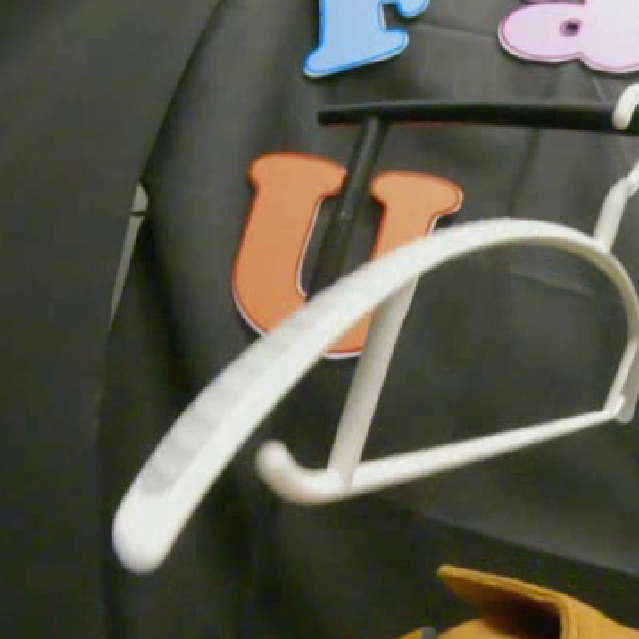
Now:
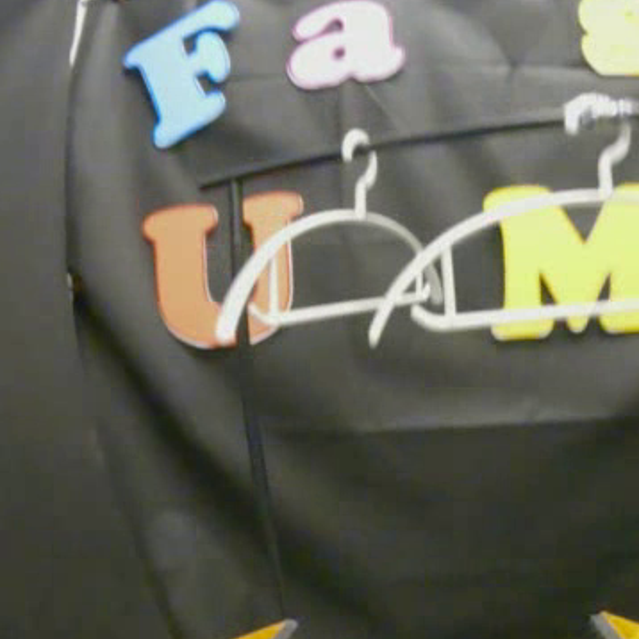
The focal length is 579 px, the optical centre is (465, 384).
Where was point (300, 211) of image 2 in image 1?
[459, 208]
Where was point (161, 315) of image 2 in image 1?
[232, 280]
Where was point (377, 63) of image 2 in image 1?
[616, 53]
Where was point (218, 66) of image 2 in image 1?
[413, 0]
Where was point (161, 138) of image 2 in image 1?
[314, 65]
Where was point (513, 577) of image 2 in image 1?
out of view
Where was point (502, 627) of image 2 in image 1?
out of view
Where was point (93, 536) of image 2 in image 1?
[49, 514]
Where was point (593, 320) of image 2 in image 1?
out of view
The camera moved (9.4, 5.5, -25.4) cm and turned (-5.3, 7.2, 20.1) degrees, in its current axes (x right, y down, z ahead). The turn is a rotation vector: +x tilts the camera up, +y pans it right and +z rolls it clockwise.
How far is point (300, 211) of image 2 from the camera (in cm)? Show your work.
Match in image 1: (459, 208)
Lens distortion: too large to triangulate
Depth ≈ 89.3 cm
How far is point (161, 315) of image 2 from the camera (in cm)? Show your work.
Match in image 1: (232, 280)
Lens distortion: too large to triangulate
Depth ≈ 93.7 cm
